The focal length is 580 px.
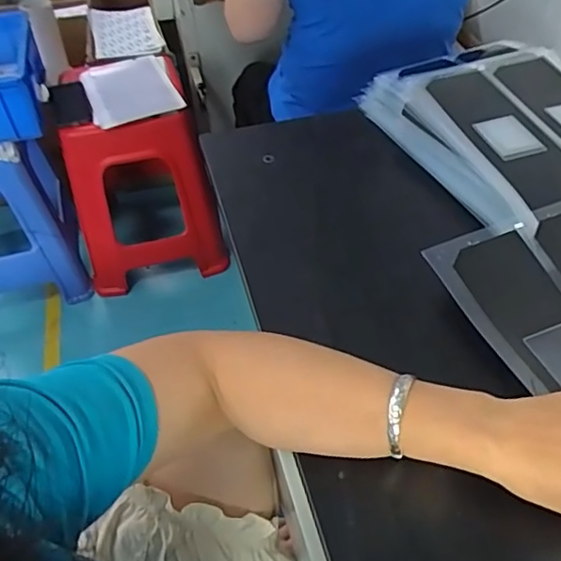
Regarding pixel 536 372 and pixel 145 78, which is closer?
pixel 536 372

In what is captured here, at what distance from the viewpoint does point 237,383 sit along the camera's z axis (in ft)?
1.373

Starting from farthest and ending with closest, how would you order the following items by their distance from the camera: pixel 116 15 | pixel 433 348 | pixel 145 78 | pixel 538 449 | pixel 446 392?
pixel 116 15 > pixel 145 78 > pixel 433 348 > pixel 446 392 > pixel 538 449

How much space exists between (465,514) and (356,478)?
0.087m

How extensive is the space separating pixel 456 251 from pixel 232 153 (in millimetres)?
284

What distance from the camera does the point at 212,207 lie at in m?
1.422

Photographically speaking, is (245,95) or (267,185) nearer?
(267,185)

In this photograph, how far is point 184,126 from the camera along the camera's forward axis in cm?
123.9

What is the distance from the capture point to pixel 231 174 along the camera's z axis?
65.1cm

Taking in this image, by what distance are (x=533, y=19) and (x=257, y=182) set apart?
3.815 ft

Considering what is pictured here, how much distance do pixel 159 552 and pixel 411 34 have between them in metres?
0.799

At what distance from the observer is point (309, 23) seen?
0.924 m

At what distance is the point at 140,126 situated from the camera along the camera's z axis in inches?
48.82

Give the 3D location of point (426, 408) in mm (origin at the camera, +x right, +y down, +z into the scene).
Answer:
(102, 90, 405)

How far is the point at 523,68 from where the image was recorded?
2.280ft

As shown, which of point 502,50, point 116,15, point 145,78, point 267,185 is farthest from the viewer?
point 116,15

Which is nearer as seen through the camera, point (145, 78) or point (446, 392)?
point (446, 392)

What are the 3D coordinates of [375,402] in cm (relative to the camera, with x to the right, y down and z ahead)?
(6.7, 8.6, 41.0)

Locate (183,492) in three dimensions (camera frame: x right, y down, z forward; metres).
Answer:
(-0.084, 0.183, 0.501)

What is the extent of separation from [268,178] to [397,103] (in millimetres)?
178

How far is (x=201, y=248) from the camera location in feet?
4.924

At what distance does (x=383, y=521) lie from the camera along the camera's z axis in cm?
41.9

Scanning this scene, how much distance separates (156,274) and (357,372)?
1.183m
